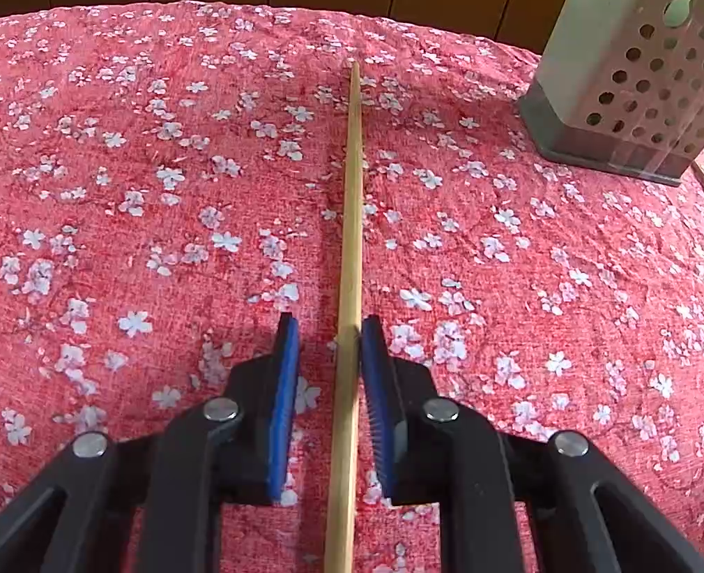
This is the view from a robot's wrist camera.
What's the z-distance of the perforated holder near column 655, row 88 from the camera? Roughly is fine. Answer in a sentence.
The depth at the perforated holder near column 655, row 88 is 0.16 m.
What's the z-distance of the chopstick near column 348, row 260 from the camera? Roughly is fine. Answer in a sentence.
The depth at the chopstick near column 348, row 260 is 0.15 m.
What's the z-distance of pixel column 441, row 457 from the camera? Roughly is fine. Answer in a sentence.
The depth at pixel column 441, row 457 is 0.07 m.
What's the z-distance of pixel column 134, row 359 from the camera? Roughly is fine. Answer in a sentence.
The depth at pixel column 134, row 359 is 0.12 m.
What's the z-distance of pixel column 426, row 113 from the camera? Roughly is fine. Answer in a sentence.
The depth at pixel column 426, row 113 is 0.21 m.
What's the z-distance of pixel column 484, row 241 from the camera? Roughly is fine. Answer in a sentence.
The depth at pixel column 484, row 241 is 0.17 m.
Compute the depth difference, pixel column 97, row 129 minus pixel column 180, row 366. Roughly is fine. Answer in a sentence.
Behind pixel column 180, row 366, at a greater camera distance, sits pixel column 97, row 129, by 0.04 m.
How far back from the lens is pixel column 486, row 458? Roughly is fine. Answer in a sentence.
The range from the camera to pixel column 486, row 458 is 0.07 m.
